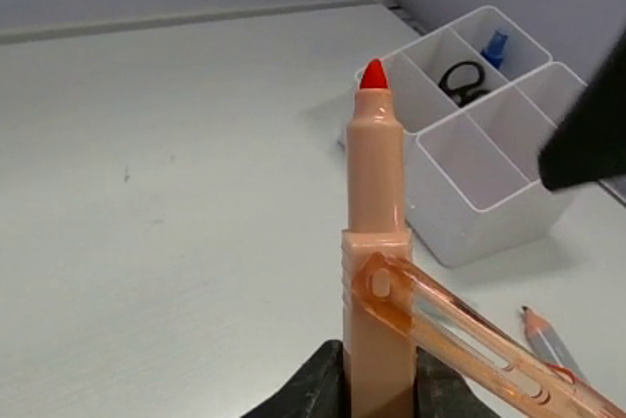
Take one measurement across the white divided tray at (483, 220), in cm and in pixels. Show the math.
True span ≈ 22.8 cm
Edges: (472, 12), (512, 247)
Span in the image = sqrt((512 - 472)^2 + (247 - 12)^2) = 238 px
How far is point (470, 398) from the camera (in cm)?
10.6
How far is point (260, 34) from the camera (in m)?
0.71
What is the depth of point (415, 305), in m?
0.11
